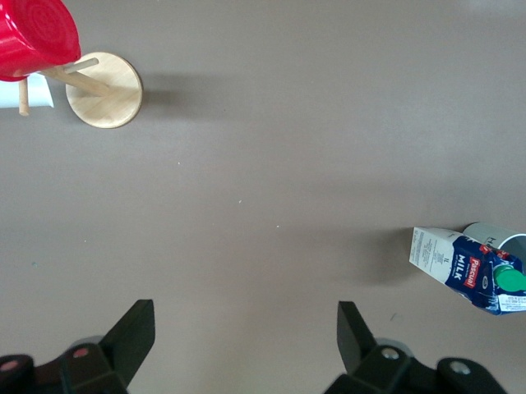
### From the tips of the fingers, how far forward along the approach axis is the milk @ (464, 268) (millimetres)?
about 308mm

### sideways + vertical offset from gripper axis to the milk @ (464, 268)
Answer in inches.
12.2in right, 2.7in down

